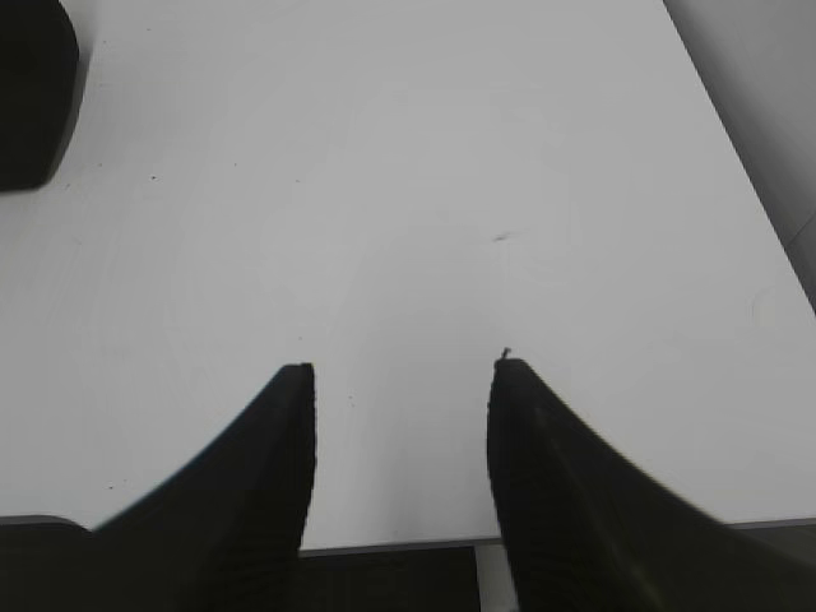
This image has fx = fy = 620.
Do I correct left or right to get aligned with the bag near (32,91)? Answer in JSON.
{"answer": "left"}

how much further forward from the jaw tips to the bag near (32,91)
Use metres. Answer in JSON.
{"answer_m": 0.306}

